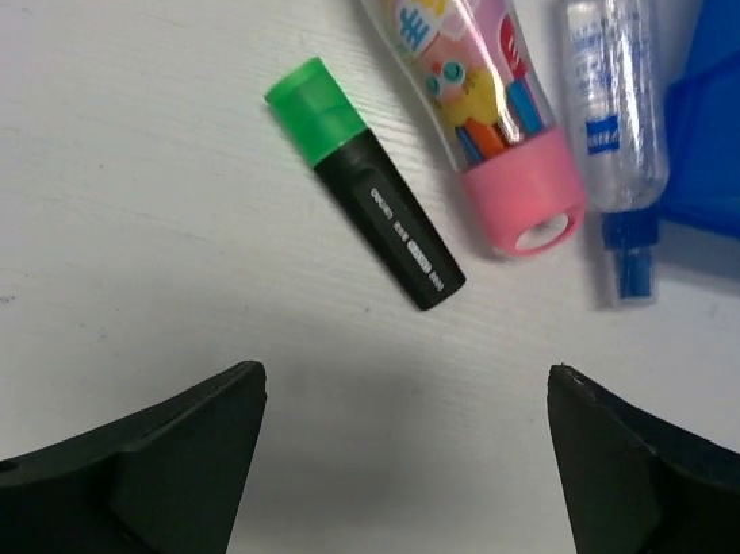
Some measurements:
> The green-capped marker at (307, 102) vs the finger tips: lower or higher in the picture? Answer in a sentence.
The green-capped marker at (307, 102) is higher in the picture.
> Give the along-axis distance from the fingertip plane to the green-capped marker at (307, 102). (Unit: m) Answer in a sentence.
Depth-wise, along the approach, the green-capped marker at (307, 102) lies in front of the fingers by 0.105 m.
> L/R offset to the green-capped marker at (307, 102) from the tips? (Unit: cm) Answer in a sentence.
The left/right displacement of the green-capped marker at (307, 102) relative to the tool tip is 3.8 cm to the left.
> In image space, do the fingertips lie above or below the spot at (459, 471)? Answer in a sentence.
The fingertips appear above the spot at (459, 471) in the image.
